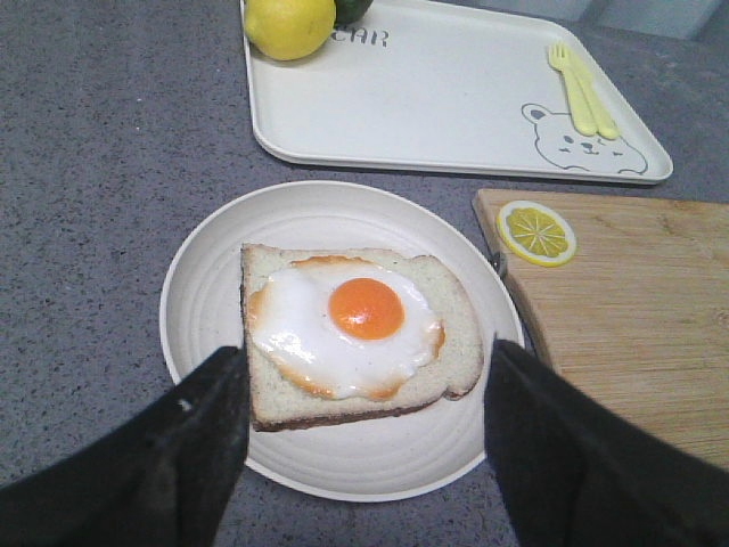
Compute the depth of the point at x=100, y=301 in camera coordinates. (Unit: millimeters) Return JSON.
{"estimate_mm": 300}
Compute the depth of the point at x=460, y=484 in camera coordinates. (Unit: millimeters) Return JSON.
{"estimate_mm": 285}
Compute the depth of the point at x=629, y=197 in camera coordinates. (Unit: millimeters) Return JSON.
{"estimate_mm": 455}
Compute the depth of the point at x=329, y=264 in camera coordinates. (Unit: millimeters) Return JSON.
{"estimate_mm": 323}
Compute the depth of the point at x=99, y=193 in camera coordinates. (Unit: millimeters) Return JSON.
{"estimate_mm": 347}
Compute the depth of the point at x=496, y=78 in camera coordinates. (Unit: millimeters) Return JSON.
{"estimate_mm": 557}
